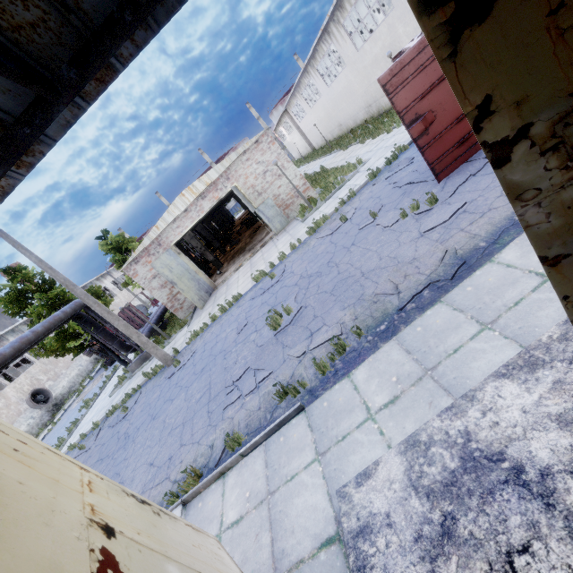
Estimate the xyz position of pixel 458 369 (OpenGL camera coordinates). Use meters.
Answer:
(2.23, -1.07, -3.71)

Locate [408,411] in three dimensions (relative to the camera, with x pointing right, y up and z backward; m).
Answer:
(1.61, -1.64, -3.77)

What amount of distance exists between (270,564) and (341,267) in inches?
257

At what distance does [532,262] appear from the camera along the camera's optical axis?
411 cm

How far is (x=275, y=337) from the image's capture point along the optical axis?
806 centimetres

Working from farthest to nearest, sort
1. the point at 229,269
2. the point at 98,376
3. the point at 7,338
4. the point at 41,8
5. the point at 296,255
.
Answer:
the point at 7,338 > the point at 98,376 > the point at 229,269 > the point at 296,255 > the point at 41,8

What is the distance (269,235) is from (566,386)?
60.5ft

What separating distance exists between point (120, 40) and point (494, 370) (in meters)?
4.51

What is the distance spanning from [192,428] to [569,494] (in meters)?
7.44

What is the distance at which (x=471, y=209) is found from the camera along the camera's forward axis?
6.05 m

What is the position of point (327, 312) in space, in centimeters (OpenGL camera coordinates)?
(100, -65, -705)

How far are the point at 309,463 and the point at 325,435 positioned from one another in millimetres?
449

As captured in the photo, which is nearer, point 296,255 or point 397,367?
point 397,367

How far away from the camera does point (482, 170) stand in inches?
271

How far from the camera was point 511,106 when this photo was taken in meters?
1.82

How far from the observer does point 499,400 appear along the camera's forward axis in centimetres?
308

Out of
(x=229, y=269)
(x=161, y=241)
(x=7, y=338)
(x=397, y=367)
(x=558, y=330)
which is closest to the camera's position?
(x=558, y=330)

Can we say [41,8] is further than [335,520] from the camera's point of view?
No

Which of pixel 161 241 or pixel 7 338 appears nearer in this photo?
pixel 161 241

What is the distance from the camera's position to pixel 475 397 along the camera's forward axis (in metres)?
3.29

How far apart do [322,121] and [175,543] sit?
135ft

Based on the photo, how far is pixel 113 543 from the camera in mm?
2082

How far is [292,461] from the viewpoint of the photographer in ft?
14.7
